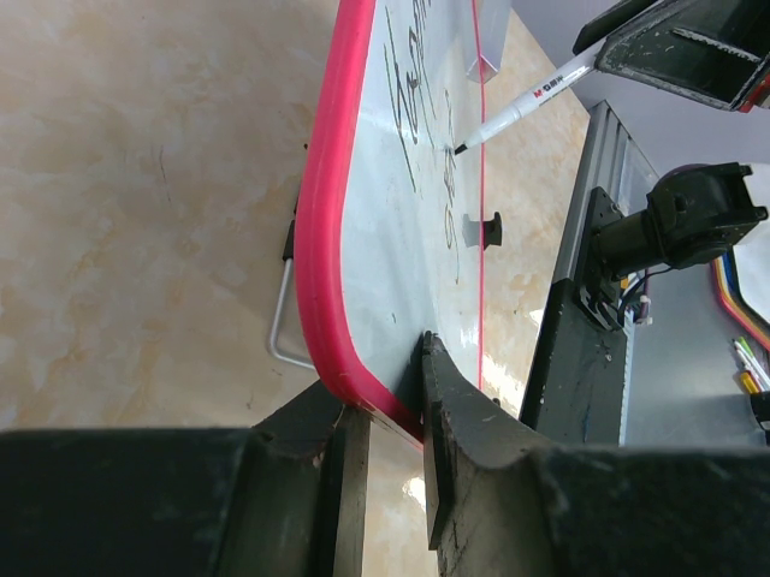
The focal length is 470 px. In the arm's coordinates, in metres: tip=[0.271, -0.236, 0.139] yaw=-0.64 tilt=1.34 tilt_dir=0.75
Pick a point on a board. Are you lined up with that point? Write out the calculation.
Board: at (389, 251)
Spot straight below the gripper: (394, 349)
Error right in the picture ≈ -0.031 m
Error up in the picture ≈ 0.007 m
Picture right, in the arm's axes = (cos(yaw), sin(yaw)) = (cos(-0.64), sin(-0.64)) = (0.802, -0.597)
Picture up, in the arm's axes = (-sin(yaw), cos(yaw)) = (0.597, 0.802)
Move = error right * picture right + error up * picture up = -0.031 * (0.802, -0.597) + 0.007 * (0.597, 0.802) = (-0.021, 0.024) m
Target = tip + move = (0.271, -0.236) + (-0.021, 0.024) = (0.250, -0.212) m
Length of the move = sqrt((-0.021)^2 + 0.024^2) = 0.032 m
Lined up (within 0.02 m)? 0.032 >= 0.02, so no
